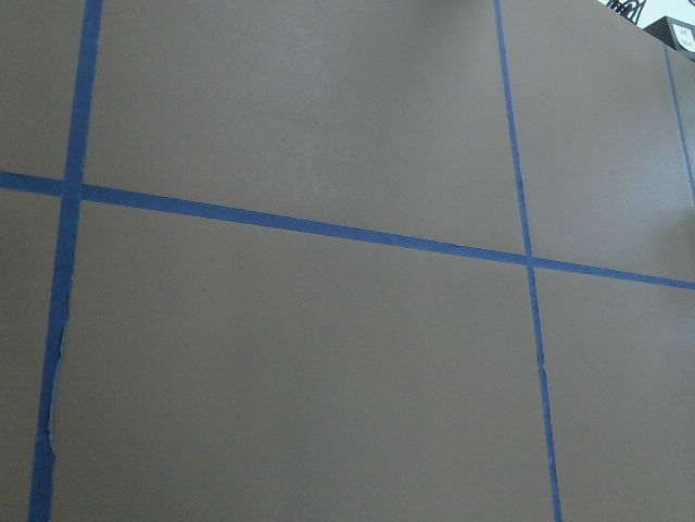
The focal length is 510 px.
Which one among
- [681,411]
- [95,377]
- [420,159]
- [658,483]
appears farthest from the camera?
[681,411]

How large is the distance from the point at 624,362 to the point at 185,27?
0.532m

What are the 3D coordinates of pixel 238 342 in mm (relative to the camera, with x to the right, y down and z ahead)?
(-70, 50, 323)

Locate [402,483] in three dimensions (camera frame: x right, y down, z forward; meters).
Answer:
(0.039, 0.159, 0.365)

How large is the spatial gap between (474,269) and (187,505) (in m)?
0.295

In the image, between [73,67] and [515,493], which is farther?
[515,493]

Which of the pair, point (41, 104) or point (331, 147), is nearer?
point (41, 104)

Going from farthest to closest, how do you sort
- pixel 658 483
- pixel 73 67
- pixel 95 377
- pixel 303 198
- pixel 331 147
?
pixel 658 483, pixel 331 147, pixel 303 198, pixel 73 67, pixel 95 377

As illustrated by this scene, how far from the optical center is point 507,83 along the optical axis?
0.545 metres

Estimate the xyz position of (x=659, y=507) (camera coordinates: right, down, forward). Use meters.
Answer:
(0.326, 0.254, 0.524)

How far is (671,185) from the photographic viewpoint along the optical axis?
27.63 inches

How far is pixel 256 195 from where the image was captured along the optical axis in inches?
13.92

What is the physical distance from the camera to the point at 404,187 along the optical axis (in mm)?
430

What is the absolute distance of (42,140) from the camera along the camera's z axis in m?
0.288

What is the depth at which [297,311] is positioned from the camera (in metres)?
0.350

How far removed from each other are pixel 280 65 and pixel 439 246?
0.641 feet

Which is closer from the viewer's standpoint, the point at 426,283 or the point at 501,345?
the point at 426,283

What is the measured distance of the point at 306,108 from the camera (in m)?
0.393

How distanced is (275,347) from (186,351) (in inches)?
2.29

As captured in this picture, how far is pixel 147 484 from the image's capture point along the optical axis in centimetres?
27.8

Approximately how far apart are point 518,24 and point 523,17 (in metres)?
0.017

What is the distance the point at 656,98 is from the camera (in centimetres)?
73.7

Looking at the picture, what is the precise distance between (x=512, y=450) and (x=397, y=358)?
14.0 cm
